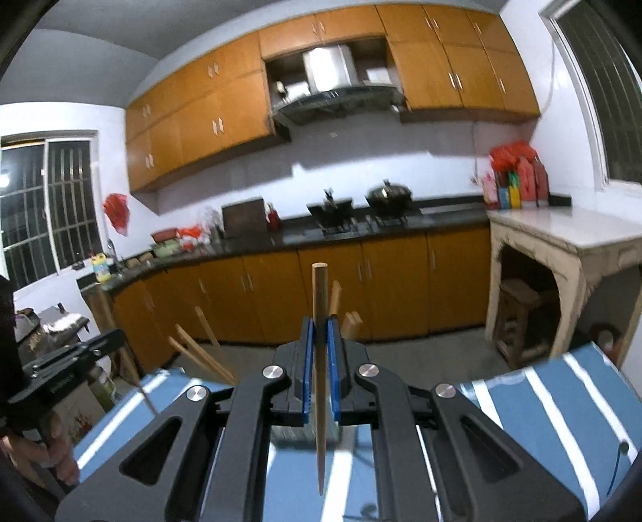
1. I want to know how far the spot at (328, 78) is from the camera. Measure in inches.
About 54.0 in.
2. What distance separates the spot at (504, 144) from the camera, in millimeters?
Its depth is about 1480 mm.
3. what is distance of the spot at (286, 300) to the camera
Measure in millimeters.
1594 mm from the camera.
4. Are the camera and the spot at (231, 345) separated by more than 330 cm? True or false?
false
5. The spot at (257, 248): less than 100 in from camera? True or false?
true
